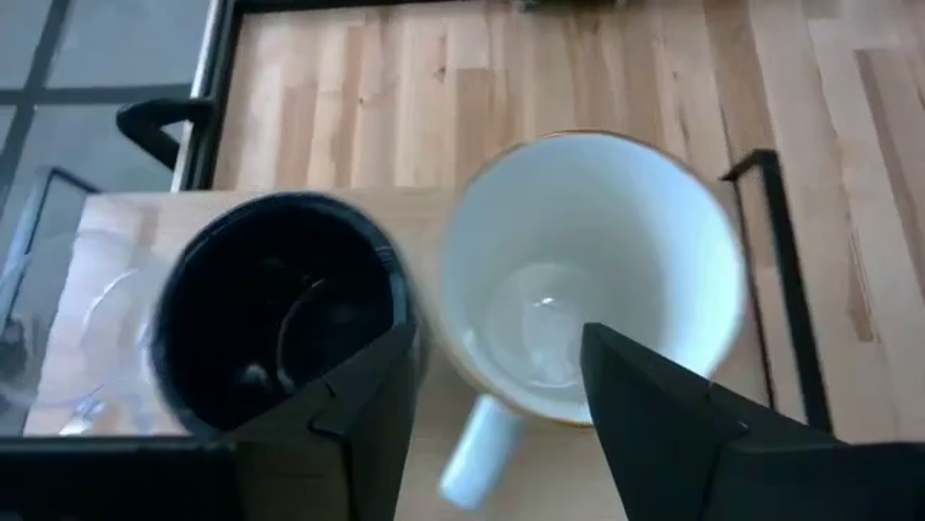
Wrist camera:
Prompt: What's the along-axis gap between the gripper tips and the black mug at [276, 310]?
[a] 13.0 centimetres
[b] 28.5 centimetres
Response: a

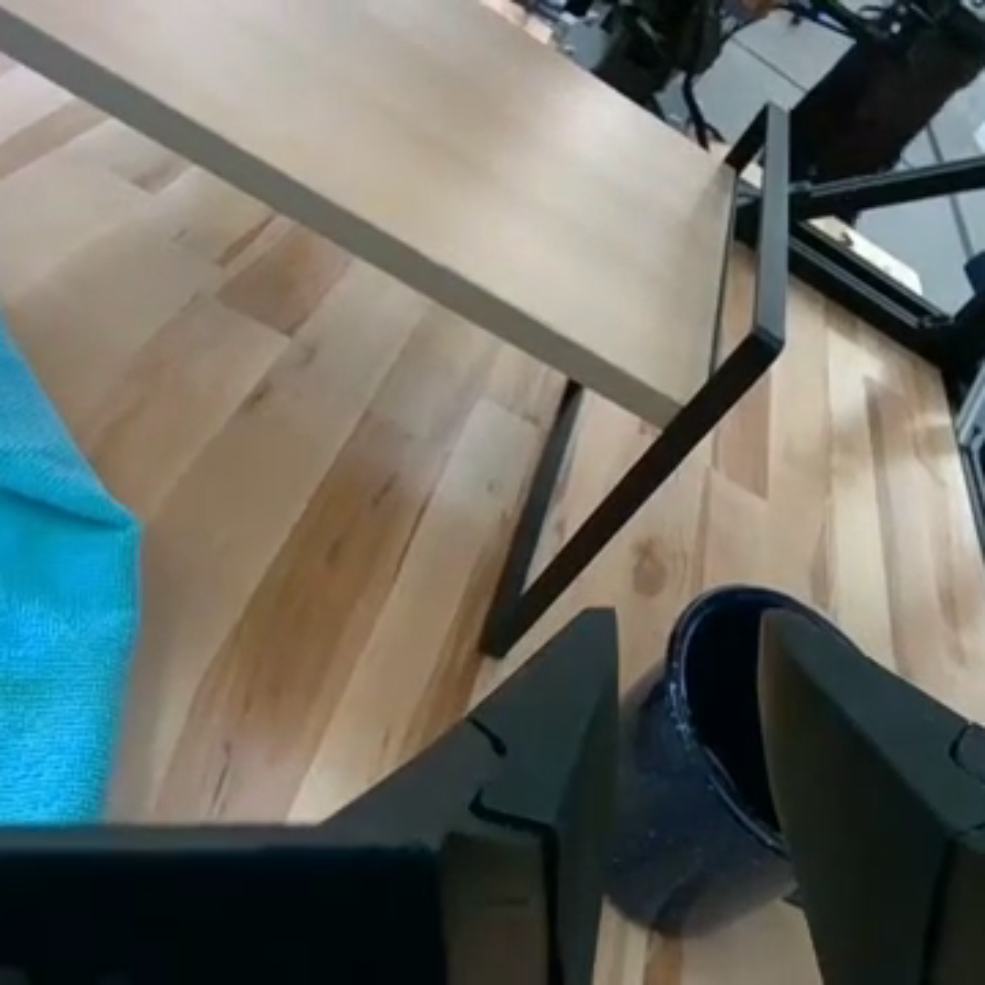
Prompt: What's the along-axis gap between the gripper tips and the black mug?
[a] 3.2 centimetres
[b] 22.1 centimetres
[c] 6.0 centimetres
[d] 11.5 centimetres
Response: d

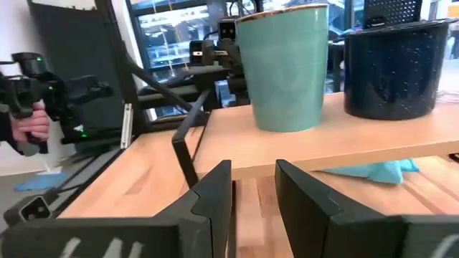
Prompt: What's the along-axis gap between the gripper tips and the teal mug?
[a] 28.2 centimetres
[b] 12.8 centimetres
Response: b

